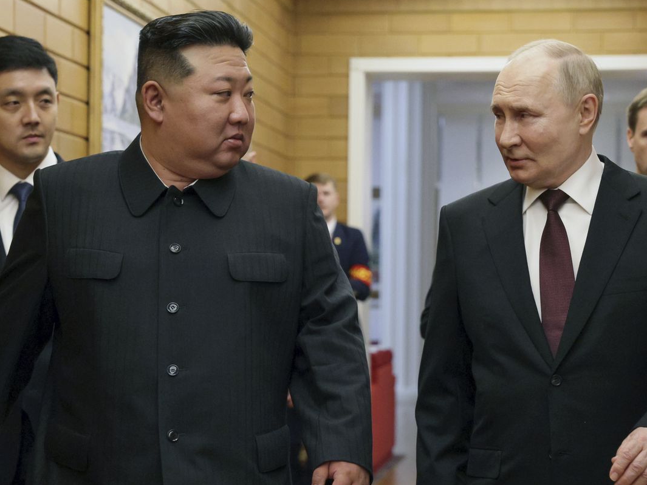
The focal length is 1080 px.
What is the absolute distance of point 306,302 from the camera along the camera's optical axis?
2080 mm

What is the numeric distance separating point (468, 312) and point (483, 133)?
9856mm

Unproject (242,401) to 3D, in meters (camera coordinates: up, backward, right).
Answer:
(-0.29, -1.98, -0.15)

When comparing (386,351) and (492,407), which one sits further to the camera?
(386,351)

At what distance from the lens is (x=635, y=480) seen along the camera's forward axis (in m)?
1.77

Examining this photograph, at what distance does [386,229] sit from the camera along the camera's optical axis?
1036 cm

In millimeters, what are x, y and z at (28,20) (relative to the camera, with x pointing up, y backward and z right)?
(780, -3808, -1033)

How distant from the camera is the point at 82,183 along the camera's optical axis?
6.82 feet

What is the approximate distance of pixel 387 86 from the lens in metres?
10.1

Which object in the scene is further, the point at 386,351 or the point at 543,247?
the point at 386,351

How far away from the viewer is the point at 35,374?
8.24 feet

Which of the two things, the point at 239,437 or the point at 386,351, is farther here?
the point at 386,351

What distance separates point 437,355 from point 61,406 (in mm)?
727

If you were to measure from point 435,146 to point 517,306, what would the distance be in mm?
9218

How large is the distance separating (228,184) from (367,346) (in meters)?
5.15

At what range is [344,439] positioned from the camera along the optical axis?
1962 millimetres

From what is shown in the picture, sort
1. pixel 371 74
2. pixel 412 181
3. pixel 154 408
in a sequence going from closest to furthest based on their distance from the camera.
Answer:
pixel 154 408
pixel 371 74
pixel 412 181

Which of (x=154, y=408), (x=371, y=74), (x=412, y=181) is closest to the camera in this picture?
(x=154, y=408)

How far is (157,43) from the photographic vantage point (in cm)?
208

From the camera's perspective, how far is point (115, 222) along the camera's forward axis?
6.65 feet

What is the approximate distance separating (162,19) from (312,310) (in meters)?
0.64

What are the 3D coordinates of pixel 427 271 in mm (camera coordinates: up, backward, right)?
(-297, -11166, 1088)

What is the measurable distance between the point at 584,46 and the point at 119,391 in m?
5.55
